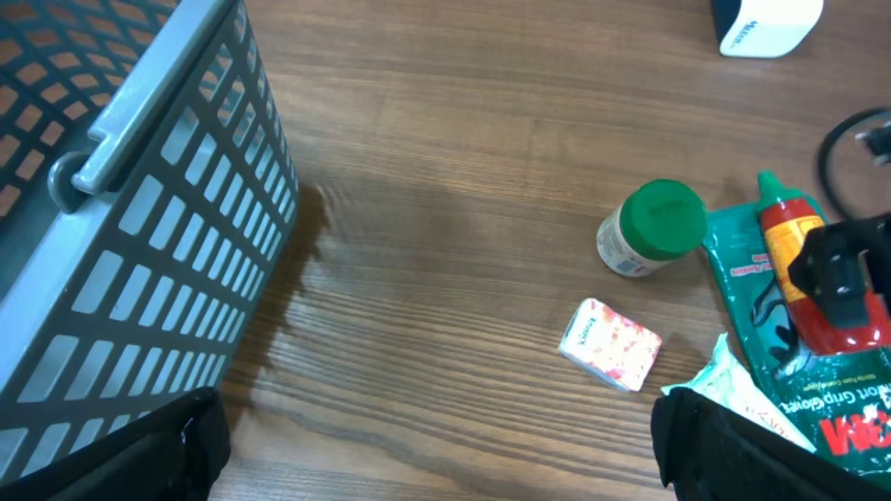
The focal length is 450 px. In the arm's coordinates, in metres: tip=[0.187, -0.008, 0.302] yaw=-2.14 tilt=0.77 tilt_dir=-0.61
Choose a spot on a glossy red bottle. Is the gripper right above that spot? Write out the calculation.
Glossy red bottle: pixel (790, 217)
Where the gripper would land: (430, 402)
Error right in the picture ~ 0.317 m
Error up in the picture ~ 0.159 m
Picture right, in the arm's axes = (cos(yaw), sin(yaw)) = (cos(-2.14), sin(-2.14)) = (-0.539, -0.842)
Picture up, in the arm's axes = (-sin(yaw), cos(yaw)) = (0.842, -0.539)
Move = error right * picture right + error up * picture up = 0.317 * (-0.539, -0.842) + 0.159 * (0.842, -0.539) = (-0.037, -0.353) m
Target = tip + move = (0.187, -0.008) + (-0.037, -0.353) = (0.150, -0.361) m
Length of the move = sqrt((-0.037)**2 + (-0.353)**2) = 0.355 m
Lined up (within 0.02 m)? 0.355 >= 0.02, so no
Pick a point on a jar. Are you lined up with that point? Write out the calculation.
Jar: pixel (650, 230)
Where the gripper would land: (430, 402)
Error right in the picture ~ 0.177 m
Error up in the picture ~ 0.136 m
Picture right, in the arm's axes = (cos(yaw), sin(yaw)) = (cos(-2.14), sin(-2.14)) = (-0.539, -0.842)
Picture up, in the arm's axes = (-sin(yaw), cos(yaw)) = (0.842, -0.539)
Move = error right * picture right + error up * picture up = 0.177 * (-0.539, -0.842) + 0.136 * (0.842, -0.539) = (0.019, -0.222) m
Target = tip + move = (0.187, -0.008) + (0.019, -0.222) = (0.206, -0.230) m
Length of the move = sqrt(0.019**2 + (-0.222)**2) = 0.223 m
Lined up (within 0.02 m)? 0.223 >= 0.02, so no
